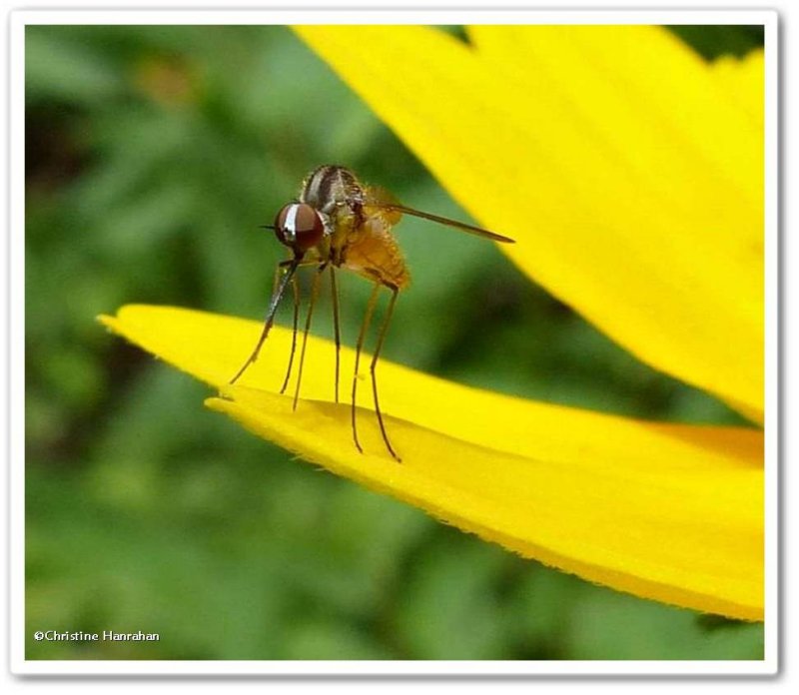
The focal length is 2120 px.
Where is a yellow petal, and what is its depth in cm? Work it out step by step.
Location: (506, 465)
Opposite edges: (107, 321), (761, 550)
Apparent size = sqrt((761 - 107)^2 + (550 - 321)^2) = 693 px
True size ≈ 1.3 cm
Distance from the camera = focal length * true size / apparent size = 2120 * 1.3 / 693 = 4.0 cm
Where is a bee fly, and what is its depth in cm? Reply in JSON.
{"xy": [351, 247], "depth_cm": 4.4}
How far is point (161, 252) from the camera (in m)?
0.061
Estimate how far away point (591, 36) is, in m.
0.049
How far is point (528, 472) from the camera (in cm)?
4.0
